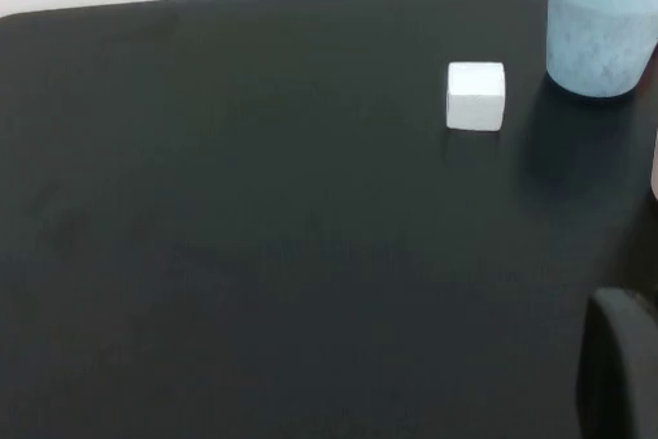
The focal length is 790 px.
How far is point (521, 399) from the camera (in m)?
0.345
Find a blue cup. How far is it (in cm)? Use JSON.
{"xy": [608, 39], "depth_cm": 47.8}
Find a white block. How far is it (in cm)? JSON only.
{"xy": [475, 103], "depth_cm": 48.4}
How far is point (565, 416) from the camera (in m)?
0.339
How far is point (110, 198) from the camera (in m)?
0.450
